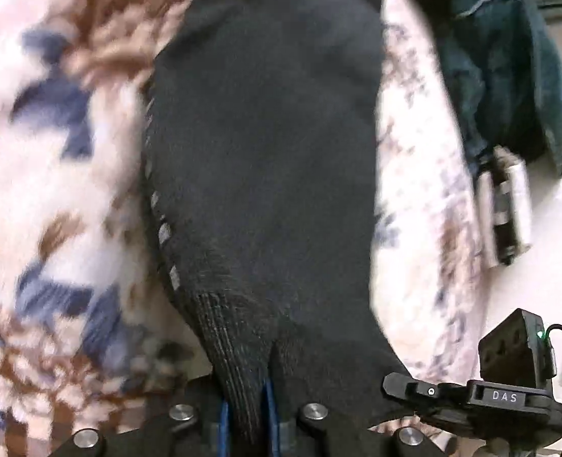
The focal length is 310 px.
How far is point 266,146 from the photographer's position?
21.9 centimetres

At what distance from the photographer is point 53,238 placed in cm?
13.0

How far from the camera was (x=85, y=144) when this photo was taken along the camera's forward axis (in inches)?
5.69

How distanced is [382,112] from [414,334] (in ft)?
1.00

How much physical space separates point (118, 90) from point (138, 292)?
12.5 centimetres

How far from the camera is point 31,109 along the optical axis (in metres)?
0.12

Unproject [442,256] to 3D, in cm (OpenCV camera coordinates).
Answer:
(27.5, 4.0, 47.5)

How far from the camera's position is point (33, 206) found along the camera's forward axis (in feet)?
0.41

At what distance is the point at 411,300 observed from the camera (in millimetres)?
389

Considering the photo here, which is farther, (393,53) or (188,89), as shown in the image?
(393,53)

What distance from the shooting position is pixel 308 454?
6.0cm

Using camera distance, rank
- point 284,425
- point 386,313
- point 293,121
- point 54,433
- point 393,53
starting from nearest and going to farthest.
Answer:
point 284,425, point 54,433, point 293,121, point 386,313, point 393,53

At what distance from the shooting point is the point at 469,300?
1.985ft

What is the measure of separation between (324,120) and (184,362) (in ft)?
0.74

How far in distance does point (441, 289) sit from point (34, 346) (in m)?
0.54

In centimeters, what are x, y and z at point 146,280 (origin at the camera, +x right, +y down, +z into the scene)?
(-7.6, 2.8, 16.2)

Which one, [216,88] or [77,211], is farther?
[216,88]

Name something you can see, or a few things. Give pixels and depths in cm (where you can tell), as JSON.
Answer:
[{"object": "black sock", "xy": [267, 152], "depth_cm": 22.0}, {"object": "dark teal garment", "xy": [495, 41]}]
